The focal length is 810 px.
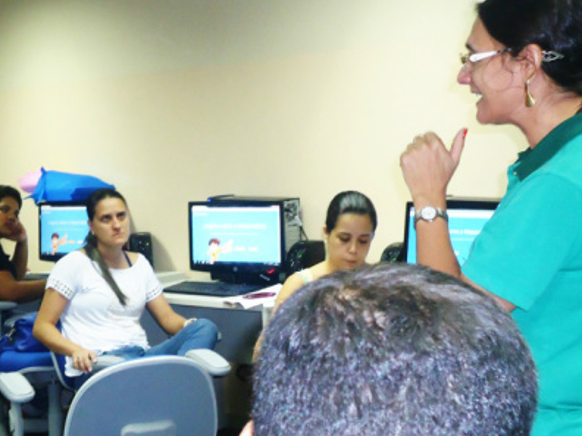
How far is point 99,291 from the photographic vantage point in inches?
135

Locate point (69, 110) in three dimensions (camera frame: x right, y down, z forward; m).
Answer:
(-1.43, -0.69, 5.18)

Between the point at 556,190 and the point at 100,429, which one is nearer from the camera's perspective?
the point at 556,190

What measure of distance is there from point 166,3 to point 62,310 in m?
2.07

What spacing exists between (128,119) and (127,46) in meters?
0.44

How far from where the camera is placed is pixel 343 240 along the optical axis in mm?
3245

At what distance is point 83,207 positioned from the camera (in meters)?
4.91

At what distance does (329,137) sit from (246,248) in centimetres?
71

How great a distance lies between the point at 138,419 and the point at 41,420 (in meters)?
2.11

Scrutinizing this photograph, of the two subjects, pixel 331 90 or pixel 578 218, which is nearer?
pixel 578 218

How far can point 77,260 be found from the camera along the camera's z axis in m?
3.47

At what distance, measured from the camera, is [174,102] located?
467 centimetres

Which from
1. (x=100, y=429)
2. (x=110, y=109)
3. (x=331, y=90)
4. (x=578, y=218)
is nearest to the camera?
(x=578, y=218)

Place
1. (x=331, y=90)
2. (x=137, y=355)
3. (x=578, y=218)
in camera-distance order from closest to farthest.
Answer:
(x=578, y=218)
(x=137, y=355)
(x=331, y=90)

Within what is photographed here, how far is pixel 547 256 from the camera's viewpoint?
1073 mm

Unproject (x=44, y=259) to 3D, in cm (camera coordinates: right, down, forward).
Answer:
(-157, 26, 511)

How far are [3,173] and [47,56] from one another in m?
0.93

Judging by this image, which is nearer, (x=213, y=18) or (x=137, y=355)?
(x=137, y=355)

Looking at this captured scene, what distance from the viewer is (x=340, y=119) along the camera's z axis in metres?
4.05

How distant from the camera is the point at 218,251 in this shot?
4.29 m

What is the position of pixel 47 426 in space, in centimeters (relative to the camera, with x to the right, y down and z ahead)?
(-123, 105, 401)

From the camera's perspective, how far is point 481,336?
557mm

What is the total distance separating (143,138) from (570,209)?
3.97 m
